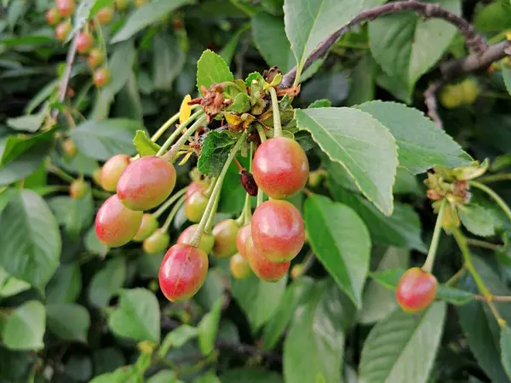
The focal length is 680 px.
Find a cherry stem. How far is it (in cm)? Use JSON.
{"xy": [215, 192], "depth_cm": 16.6}
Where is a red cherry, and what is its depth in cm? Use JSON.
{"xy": [280, 168], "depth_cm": 14.4}
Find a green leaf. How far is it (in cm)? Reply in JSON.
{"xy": [416, 138], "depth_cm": 17.8}
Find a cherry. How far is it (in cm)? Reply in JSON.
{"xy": [278, 230], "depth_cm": 14.9}
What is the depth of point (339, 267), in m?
0.23
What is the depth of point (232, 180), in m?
0.22
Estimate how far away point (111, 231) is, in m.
0.17
